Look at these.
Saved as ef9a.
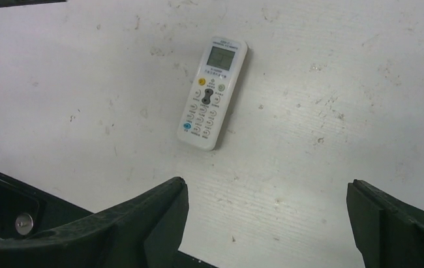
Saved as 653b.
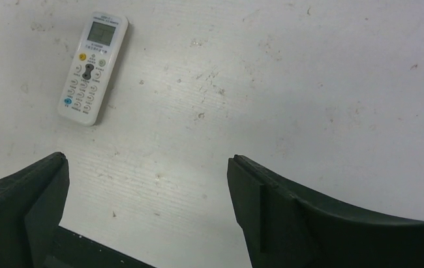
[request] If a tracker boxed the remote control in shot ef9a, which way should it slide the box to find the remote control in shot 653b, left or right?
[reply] Left.
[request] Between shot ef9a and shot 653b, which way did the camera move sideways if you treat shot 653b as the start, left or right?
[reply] Left.
